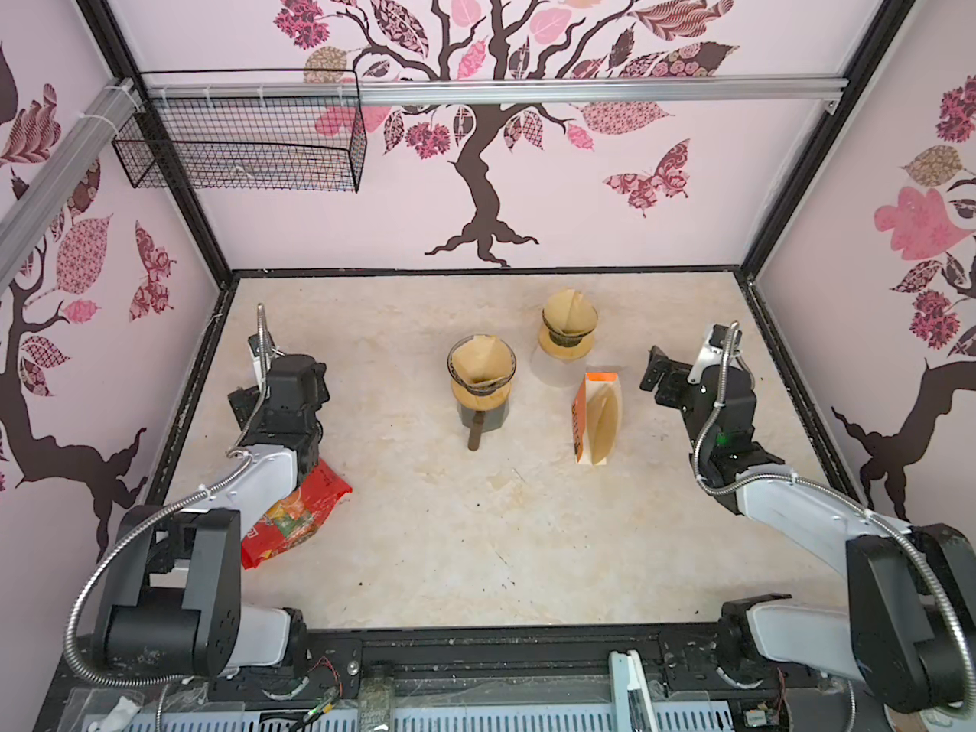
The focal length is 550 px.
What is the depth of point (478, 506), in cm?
90.0
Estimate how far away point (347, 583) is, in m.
0.828
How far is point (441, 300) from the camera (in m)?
1.206
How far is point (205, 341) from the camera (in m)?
1.171
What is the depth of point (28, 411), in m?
0.715
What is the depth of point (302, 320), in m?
1.151
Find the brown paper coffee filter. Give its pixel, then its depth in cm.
(481, 358), 90.7 cm
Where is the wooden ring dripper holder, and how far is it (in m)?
(482, 403), 0.895 m
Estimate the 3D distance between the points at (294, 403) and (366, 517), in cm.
28.7
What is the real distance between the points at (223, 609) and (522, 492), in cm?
54.8
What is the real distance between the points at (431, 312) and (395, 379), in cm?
18.0
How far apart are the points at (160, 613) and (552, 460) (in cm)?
65.0
